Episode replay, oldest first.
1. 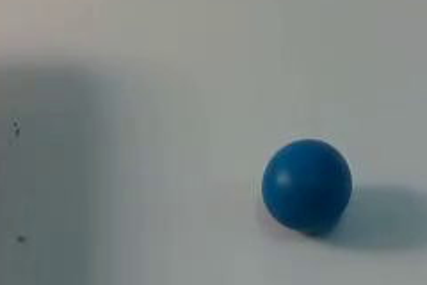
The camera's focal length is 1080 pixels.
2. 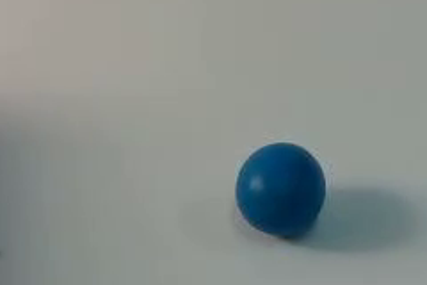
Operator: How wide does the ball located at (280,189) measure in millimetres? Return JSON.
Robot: {"value_mm": 43}
